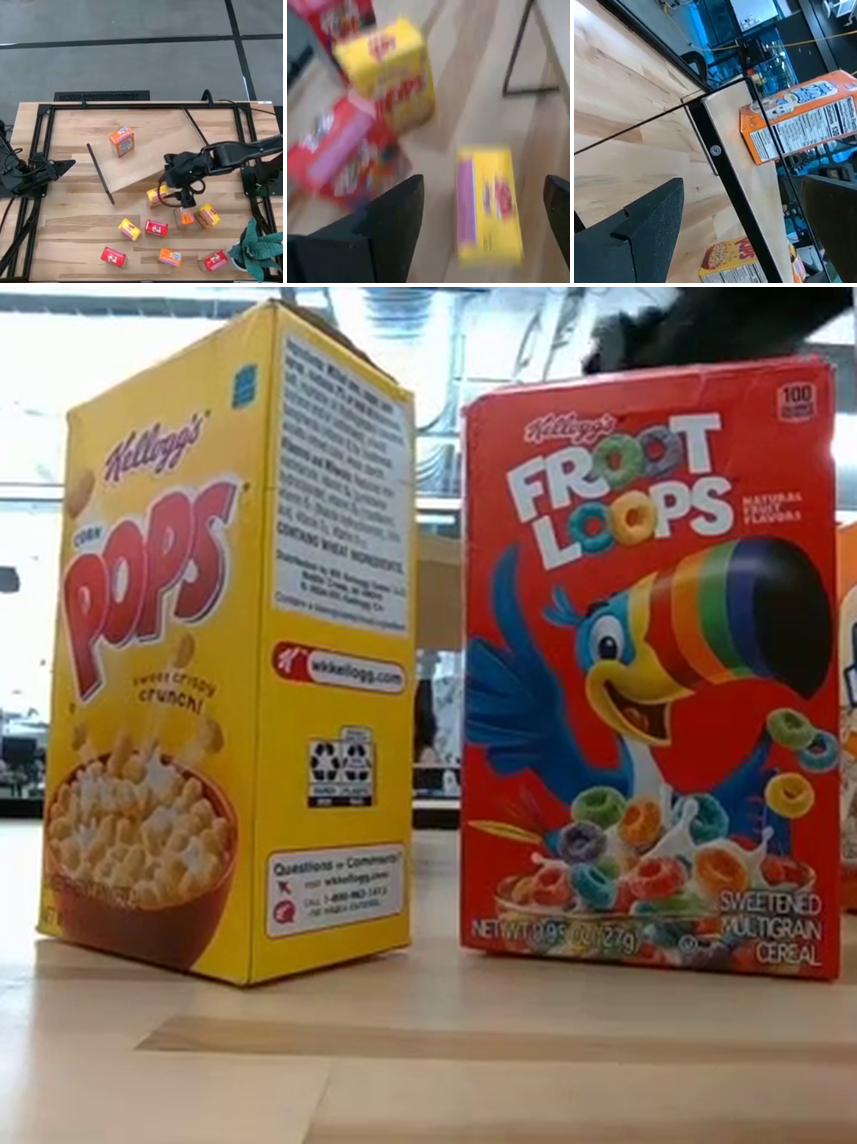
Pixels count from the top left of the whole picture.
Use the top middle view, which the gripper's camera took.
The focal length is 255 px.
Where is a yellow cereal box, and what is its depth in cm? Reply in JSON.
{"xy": [491, 205], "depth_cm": 16.6}
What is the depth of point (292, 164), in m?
0.16
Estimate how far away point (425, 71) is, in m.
0.25
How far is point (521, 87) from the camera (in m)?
0.34
